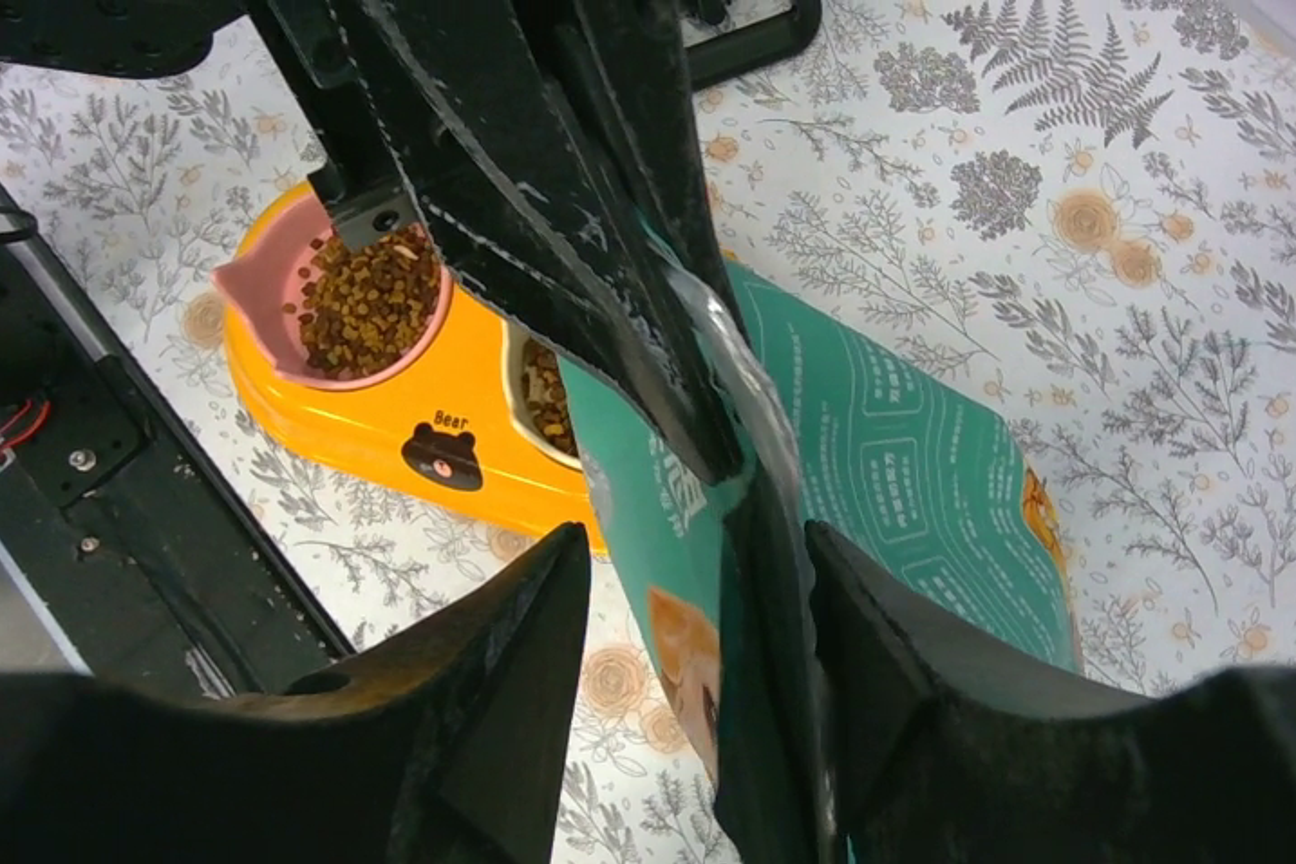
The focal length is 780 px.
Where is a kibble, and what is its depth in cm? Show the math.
Location: (362, 326)
Edges: (304, 313), (435, 295)
Apparent size = √((435 - 304)² + (313 - 295)²) = 132 px
True size ≈ 8.7 cm
Distance = focal length · true size / apparent size = 780 · 8.7 / 132 = 51.4 cm
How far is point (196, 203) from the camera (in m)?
0.535
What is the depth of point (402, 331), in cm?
48.2
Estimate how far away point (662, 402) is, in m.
0.142
